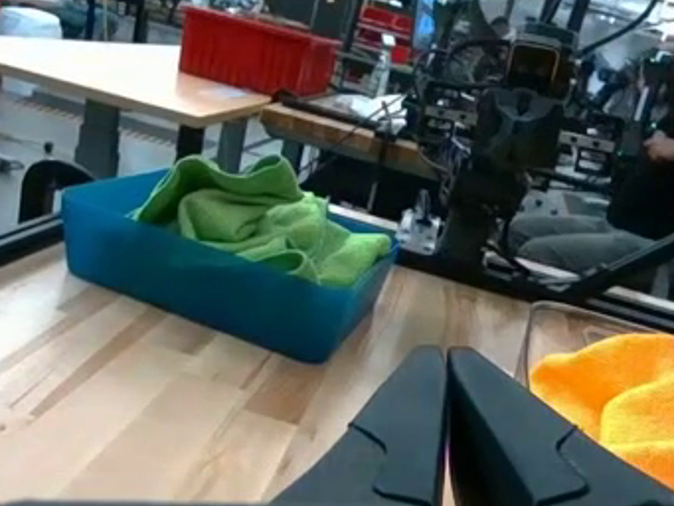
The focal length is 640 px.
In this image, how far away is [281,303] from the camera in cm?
48.9

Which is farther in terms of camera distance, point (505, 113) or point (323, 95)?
point (323, 95)

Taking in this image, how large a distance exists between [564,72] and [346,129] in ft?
4.124

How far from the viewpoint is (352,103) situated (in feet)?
7.237

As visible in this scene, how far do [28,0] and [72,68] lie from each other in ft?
6.662

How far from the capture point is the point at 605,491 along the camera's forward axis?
59 mm

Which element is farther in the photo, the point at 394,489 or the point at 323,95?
the point at 323,95

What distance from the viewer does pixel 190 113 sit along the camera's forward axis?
4.776ft

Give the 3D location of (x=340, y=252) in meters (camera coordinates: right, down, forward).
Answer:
(0.005, -0.001, 0.553)

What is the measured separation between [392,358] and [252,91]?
165.4 cm

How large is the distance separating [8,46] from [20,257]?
4.677 ft

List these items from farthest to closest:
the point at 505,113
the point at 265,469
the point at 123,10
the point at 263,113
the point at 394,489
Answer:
the point at 123,10 > the point at 263,113 > the point at 505,113 > the point at 265,469 > the point at 394,489

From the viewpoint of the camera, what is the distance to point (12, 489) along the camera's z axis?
321mm

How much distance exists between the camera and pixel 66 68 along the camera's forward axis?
1.636 meters

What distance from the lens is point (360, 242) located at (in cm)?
57.0

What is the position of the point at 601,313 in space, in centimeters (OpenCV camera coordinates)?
(31.6, 7.2, 73.6)

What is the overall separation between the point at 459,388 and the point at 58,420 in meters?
0.348

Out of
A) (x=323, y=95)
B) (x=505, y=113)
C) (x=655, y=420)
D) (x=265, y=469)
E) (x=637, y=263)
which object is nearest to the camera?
(x=655, y=420)

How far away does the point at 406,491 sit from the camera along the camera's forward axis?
59 millimetres

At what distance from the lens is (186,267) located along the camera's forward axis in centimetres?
50.9

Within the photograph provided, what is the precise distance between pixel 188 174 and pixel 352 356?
0.200 meters

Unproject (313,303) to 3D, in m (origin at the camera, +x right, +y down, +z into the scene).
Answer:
(-0.016, 0.038, 0.481)
